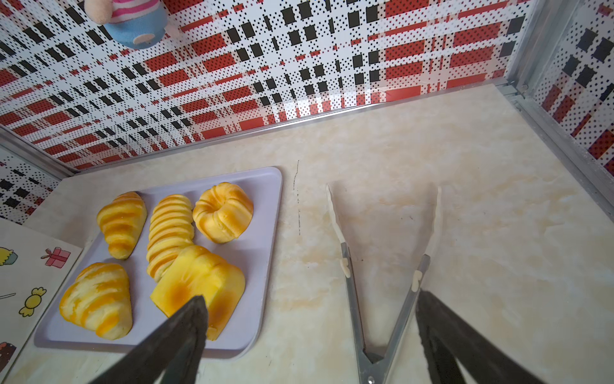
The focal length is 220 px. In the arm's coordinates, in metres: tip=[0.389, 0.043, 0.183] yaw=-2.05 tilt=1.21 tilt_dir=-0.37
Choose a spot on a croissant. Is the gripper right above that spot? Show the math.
Croissant: at (94, 303)
Spot straight below the gripper: (354, 359)
Gap right in the picture ≈ -0.348 m
Gap up in the picture ≈ 0.059 m
Picture right, in the arm's axes = (cos(yaw), sin(yaw)) = (cos(-2.05), sin(-2.05)) = (-0.461, -0.887)
Picture up, in the arm's axes = (-sin(yaw), cos(yaw)) = (0.887, -0.461)
Move = gap right × picture right + gap up × picture up = -0.348 × (-0.461, -0.887) + 0.059 × (0.887, -0.461) = (0.213, 0.281) m
Goal = tip + move = (0.389, 0.043) + (0.213, 0.281) = (0.602, 0.324) m
Distance to move = √(0.213² + 0.281²) = 0.353 m
Lined up (within 0.02 m)? 0.353 ≥ 0.02, so no
